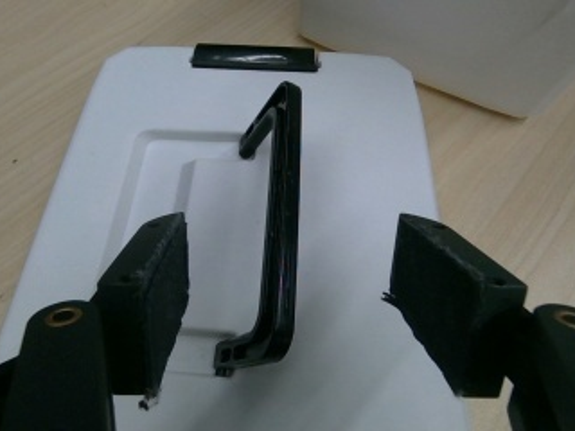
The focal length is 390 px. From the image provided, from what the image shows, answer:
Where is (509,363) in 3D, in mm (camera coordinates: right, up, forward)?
(41, -27, 75)

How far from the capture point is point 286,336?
0.110 meters

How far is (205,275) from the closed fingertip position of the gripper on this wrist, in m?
0.060

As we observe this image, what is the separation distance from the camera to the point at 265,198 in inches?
6.90

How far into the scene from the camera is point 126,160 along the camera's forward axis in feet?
0.600

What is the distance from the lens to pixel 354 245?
0.170m

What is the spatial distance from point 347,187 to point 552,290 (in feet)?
0.354

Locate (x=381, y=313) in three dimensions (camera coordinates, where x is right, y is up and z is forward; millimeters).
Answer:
(37, -39, 158)

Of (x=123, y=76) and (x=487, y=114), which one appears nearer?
(x=123, y=76)

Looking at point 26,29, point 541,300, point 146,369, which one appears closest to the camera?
point 146,369

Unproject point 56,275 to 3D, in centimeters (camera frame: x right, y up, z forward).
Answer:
(-9.7, -2.5, 15.7)

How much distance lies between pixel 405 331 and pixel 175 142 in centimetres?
13.6

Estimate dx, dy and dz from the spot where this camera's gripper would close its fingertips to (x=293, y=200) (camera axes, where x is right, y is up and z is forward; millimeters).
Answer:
(1, 12, 10)

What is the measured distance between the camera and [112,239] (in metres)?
0.166

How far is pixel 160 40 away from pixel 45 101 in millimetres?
85

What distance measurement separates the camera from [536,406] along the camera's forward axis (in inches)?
2.56

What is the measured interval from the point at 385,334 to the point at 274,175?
0.076m

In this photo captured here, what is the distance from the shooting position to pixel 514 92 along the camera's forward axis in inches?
8.53

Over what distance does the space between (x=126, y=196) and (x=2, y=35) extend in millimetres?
189

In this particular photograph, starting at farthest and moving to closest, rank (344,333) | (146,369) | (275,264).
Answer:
(344,333) → (275,264) → (146,369)

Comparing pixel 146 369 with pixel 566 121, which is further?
pixel 566 121

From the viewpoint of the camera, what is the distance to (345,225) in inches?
6.85

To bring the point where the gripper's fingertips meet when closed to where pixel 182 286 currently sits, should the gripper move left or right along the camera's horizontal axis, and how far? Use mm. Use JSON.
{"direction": "left", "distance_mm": 26}

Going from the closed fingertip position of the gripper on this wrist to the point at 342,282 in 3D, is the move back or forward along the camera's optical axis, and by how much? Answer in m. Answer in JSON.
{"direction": "forward", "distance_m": 0.049}

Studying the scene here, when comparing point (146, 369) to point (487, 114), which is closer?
point (146, 369)

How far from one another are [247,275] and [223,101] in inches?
3.73

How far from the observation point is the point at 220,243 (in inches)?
6.54
